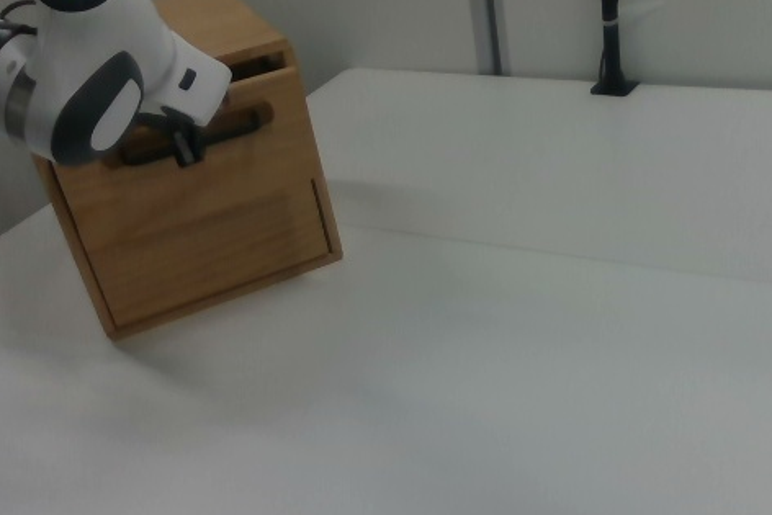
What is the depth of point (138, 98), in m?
0.90
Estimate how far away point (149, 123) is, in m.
1.03
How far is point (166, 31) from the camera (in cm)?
94.1
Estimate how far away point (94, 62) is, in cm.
84.6
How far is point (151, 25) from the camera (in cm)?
88.8
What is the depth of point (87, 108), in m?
0.85
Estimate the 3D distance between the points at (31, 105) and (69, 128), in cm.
3.5
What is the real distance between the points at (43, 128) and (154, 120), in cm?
18.6
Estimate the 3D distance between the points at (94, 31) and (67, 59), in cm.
3.2
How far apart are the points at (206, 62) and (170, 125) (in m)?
0.10
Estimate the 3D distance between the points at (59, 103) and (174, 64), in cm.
14.7
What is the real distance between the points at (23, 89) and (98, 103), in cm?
6.1
